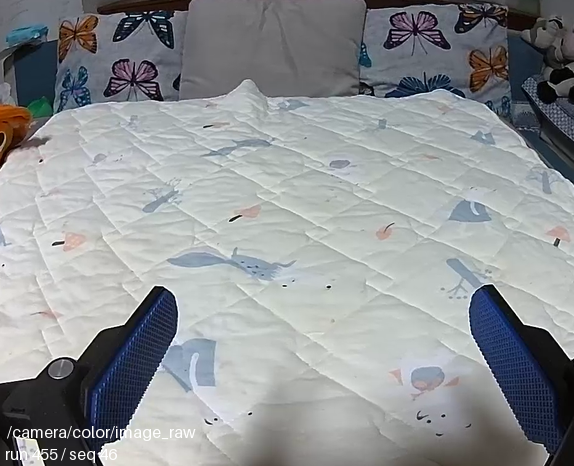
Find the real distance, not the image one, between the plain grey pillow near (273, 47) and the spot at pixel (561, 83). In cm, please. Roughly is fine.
approx. 103 cm
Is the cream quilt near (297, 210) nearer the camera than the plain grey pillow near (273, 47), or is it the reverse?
the cream quilt
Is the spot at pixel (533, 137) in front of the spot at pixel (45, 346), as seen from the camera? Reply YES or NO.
NO
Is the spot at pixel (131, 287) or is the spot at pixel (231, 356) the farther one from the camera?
the spot at pixel (131, 287)
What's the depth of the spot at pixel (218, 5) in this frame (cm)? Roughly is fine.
approx. 107 cm
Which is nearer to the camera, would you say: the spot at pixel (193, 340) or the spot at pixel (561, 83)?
the spot at pixel (193, 340)
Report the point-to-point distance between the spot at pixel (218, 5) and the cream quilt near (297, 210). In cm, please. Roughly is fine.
approx. 104 cm
